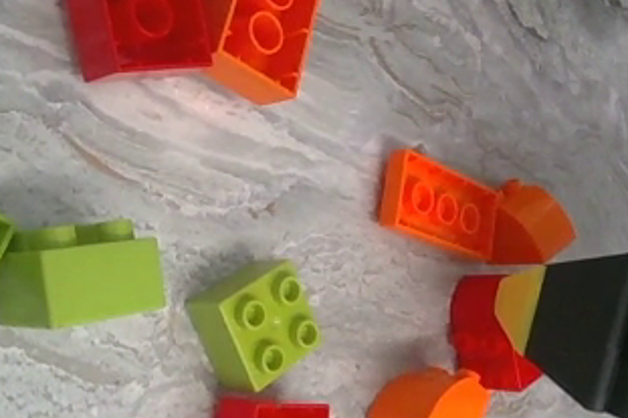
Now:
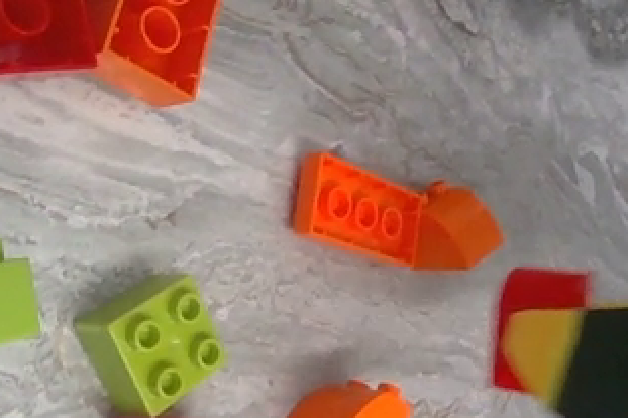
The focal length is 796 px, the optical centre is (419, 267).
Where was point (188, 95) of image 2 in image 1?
[290, 93]
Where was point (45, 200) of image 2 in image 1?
[162, 190]
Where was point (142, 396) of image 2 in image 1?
[248, 371]
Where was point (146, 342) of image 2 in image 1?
[252, 320]
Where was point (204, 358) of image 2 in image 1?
[303, 338]
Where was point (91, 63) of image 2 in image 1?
[207, 62]
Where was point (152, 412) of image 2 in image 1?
[256, 387]
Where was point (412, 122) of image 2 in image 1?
[487, 123]
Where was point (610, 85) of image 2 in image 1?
out of view
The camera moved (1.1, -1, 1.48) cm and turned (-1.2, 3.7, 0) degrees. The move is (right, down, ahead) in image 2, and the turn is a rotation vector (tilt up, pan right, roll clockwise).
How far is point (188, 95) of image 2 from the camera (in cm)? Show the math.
Same point in image 1: (290, 93)
Lens distortion: small
Without the rotation = (290, 93) rotated by (1.2, -3.7, 0) degrees = (236, 73)
Shift in x = 236 - 188 = 48 px
Pixels from centre = 236 - 419 = -183 px
Depth = (focal length × move right - pixels from centre × move ahead) / shift = (796 × 1.1 - (-183) × 1.48) / 48 = (875.6 - (-270.84)) / 48 = 1146.44 / 48 = 23.9 cm
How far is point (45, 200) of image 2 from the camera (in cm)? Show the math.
Same point in image 1: (162, 190)
Lens distortion: small
Without the rotation = (162, 190) rotated by (1.2, -3.7, 0) degrees = (103, 171)
Shift in x = 103 - 45 = 58 px
Pixels from centre = 103 - 419 = -316 px
Depth = (focal length × move right - pixels from centre × move ahead) / shift = (796 × 1.1 - (-316) × 1.48) / 58 = (875.6 - (-467.68)) / 58 = 1343.28 / 58 = 23.2 cm
